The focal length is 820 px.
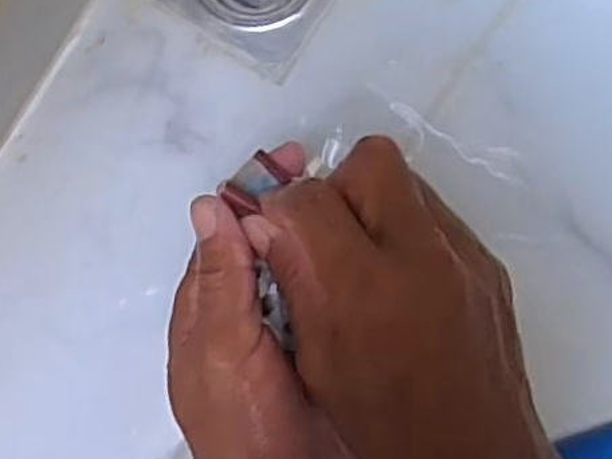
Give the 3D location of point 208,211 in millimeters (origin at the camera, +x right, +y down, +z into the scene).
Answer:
(-40, -7, 332)

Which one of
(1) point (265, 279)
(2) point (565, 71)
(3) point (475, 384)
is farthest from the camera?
(2) point (565, 71)

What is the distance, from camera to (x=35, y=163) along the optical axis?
45.1cm

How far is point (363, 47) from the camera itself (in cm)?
44.8

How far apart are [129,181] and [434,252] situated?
21.3 cm

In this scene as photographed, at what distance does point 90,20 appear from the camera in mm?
449

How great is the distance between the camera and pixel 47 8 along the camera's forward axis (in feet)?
1.445

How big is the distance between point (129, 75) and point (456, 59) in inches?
7.05

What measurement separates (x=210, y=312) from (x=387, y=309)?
0.233ft

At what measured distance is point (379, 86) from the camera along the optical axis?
0.448 meters

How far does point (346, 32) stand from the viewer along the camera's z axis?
449 millimetres

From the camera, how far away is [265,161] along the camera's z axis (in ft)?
1.153

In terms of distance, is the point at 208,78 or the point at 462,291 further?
the point at 208,78

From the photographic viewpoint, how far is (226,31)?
0.453 m

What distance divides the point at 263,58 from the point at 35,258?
0.560 feet

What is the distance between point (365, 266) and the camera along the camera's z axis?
11.60 inches

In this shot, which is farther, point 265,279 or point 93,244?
point 93,244

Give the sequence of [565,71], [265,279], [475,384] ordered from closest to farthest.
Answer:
[475,384] → [265,279] → [565,71]

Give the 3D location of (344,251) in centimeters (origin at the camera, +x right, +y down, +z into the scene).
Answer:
(1.3, 0.8, 29.5)

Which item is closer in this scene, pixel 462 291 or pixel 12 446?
pixel 462 291

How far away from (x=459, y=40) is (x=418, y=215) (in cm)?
17.6

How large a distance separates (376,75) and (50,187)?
0.629 feet

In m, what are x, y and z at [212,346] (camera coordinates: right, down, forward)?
(-0.036, 0.044, 0.312)
